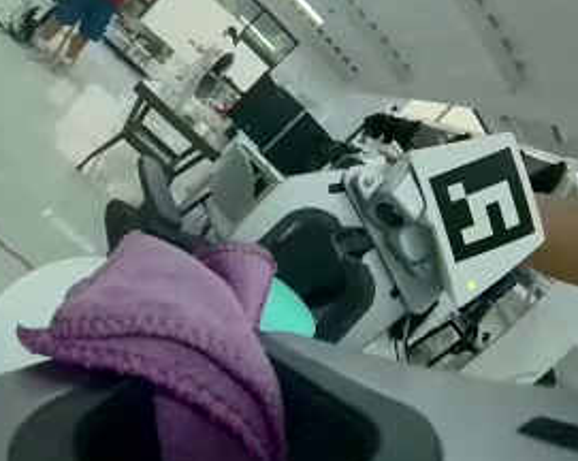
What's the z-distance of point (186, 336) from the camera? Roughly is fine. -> 0.08 metres.
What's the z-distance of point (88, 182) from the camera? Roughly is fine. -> 1.59 metres.
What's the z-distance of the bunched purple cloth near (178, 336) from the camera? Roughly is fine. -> 0.08 metres.
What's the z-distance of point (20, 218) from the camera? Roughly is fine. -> 1.01 metres.
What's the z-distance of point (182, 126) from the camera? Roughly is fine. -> 1.59 metres.
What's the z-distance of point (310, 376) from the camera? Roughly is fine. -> 0.09 metres.
